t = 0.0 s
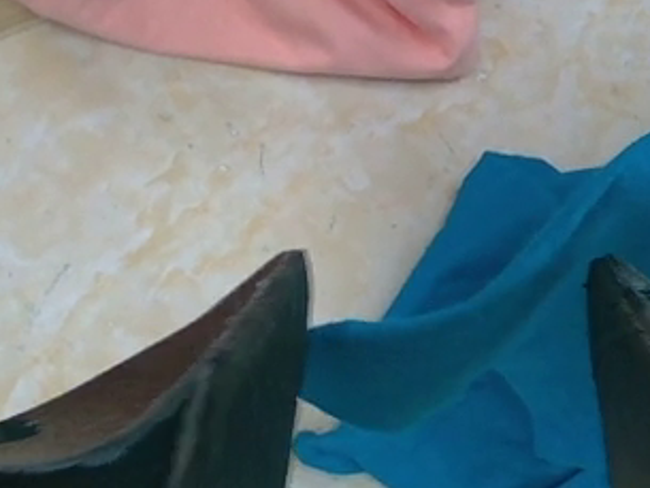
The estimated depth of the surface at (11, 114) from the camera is 485 millimetres.
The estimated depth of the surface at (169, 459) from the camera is 81 millimetres.
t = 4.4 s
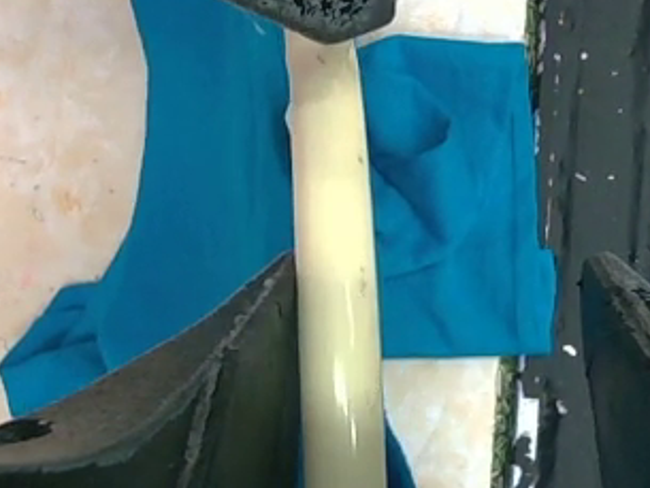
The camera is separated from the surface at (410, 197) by 368 millimetres.
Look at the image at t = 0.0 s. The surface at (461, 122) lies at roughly 494 millimetres from the camera.
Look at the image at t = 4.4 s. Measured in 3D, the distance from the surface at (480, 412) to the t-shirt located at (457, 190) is 102 millimetres.
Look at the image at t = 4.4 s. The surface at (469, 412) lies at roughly 381 millimetres from the camera.
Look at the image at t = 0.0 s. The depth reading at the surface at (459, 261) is 436 millimetres.
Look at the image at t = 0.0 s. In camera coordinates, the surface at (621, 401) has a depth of 117 millimetres.
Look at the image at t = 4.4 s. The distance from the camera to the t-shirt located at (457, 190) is 362 millimetres.
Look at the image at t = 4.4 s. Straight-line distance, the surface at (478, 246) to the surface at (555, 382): 71 millimetres.
